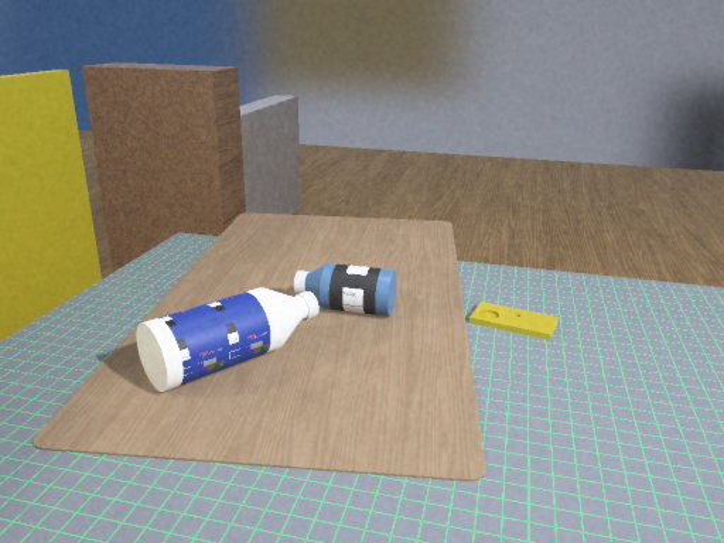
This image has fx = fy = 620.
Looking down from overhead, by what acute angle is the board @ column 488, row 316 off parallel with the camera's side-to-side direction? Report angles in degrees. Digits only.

26

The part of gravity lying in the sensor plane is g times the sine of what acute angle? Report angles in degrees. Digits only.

67

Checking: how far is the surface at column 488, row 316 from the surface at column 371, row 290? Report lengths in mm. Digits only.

147

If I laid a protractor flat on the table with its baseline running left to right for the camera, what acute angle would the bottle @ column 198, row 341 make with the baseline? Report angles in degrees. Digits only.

41

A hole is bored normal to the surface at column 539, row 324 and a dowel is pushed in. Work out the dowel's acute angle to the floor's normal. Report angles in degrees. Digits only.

1

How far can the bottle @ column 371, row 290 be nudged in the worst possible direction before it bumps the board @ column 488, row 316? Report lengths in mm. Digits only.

92

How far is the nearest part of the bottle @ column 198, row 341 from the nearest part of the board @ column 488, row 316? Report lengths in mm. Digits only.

182

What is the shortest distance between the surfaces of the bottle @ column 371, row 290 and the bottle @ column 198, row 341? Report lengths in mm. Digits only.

31

